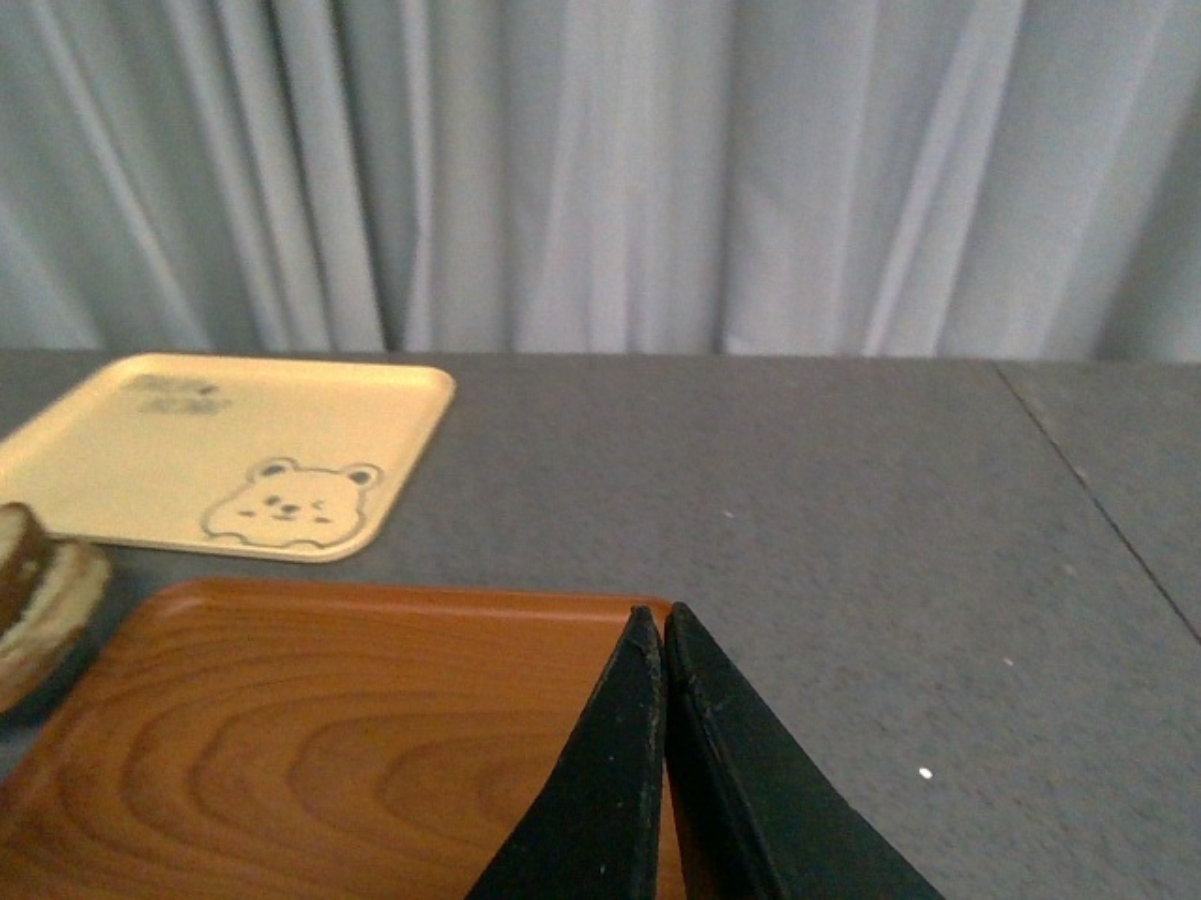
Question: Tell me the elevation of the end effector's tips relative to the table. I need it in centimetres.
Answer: 22.8 centimetres

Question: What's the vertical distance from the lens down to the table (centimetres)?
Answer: 30.4 centimetres

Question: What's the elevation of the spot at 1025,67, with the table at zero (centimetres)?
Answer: 23.0 centimetres

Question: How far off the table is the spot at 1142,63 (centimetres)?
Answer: 23.3 centimetres

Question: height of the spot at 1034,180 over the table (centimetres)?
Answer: 15.7 centimetres

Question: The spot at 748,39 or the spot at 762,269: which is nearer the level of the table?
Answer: the spot at 762,269

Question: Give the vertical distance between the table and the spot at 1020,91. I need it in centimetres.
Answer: 21.6 centimetres

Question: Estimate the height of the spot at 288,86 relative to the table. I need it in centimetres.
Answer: 21.7 centimetres

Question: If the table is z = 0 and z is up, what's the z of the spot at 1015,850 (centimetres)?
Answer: 0.0 centimetres

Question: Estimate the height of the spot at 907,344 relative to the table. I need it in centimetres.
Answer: 2.0 centimetres

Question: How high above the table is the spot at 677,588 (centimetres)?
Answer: 0.0 centimetres

